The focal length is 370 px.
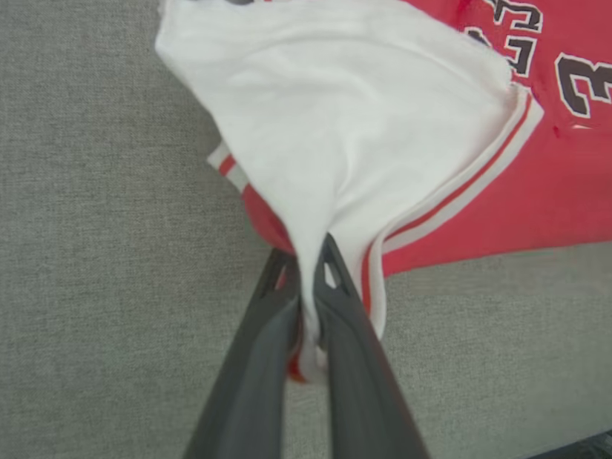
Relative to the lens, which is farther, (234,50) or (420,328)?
(420,328)

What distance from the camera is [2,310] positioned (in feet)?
0.46

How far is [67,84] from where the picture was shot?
0.15m

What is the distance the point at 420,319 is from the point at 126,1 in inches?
8.43

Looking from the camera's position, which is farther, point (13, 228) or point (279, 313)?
point (13, 228)

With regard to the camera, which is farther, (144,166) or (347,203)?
(144,166)

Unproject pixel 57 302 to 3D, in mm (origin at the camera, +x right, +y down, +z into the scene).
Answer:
(-104, 31, 146)

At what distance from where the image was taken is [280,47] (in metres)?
0.12

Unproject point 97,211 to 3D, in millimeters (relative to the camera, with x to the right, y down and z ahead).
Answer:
(-90, -8, 151)

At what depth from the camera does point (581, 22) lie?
23.8 cm

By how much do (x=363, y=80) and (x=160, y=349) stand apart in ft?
0.46

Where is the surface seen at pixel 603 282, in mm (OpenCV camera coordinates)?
(183, 32, 224)

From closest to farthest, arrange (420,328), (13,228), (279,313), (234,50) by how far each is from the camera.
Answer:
(279,313) → (234,50) → (13,228) → (420,328)

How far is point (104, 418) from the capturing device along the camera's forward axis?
150 mm

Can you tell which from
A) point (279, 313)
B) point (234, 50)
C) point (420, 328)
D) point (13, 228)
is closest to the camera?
point (279, 313)

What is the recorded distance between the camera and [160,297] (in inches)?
6.15

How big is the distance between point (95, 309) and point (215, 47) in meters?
0.12

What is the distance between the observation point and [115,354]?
0.495 feet

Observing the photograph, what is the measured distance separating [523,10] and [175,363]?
0.28m

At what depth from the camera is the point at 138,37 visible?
16.2cm

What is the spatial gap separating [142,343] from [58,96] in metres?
0.12

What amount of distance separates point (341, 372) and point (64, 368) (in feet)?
0.45

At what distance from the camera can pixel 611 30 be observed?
24.7 cm
